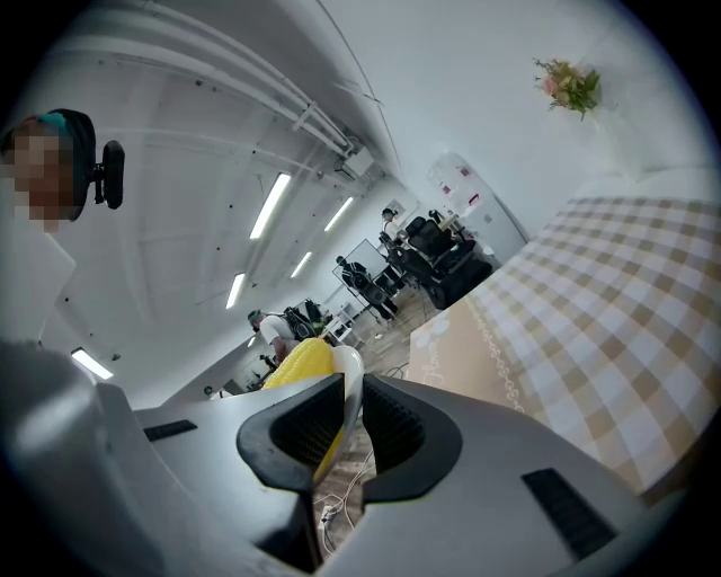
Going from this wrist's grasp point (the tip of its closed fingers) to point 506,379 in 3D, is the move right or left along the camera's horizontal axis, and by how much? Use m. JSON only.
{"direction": "right", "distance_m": 0.251}

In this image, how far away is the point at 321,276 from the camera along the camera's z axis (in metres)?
3.395

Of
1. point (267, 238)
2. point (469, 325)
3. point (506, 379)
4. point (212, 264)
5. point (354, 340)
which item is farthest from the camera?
point (354, 340)

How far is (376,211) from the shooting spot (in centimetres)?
304.8

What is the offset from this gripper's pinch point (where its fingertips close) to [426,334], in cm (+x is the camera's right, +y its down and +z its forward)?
(21.7, 10.1, 40.2)

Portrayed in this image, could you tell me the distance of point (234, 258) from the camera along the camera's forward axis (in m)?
2.264

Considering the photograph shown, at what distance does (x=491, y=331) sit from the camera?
1.019 ft

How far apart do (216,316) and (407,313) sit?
3.582 meters

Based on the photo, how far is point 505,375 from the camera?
0.707 feet

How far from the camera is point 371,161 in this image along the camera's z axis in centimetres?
218.1

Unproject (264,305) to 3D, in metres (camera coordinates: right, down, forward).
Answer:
(-2.185, 0.458, 3.526)

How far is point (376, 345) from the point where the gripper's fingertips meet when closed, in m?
2.227

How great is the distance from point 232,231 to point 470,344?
2.647 m

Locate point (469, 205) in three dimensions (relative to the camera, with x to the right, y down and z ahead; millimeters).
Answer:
(741, -547, 973)

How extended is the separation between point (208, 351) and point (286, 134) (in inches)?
144.38

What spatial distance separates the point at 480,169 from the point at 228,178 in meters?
2.227

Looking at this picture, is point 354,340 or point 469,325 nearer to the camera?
point 469,325

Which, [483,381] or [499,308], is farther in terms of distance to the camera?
[499,308]

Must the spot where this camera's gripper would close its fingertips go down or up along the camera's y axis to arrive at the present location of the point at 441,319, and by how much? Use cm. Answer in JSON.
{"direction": "down", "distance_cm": 5.5}

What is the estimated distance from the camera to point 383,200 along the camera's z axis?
2985 mm

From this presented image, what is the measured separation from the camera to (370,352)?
218.3 cm

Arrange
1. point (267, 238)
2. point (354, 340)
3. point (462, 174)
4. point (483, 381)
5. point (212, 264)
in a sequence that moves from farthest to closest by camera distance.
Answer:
point (354, 340) → point (267, 238) → point (212, 264) → point (462, 174) → point (483, 381)

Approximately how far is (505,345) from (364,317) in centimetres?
306.3

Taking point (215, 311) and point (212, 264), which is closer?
point (212, 264)

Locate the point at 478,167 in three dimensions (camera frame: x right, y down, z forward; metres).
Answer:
(0.686, -0.691, 0.745)

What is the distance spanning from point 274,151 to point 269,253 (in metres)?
1.712

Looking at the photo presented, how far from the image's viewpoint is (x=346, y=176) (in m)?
2.313
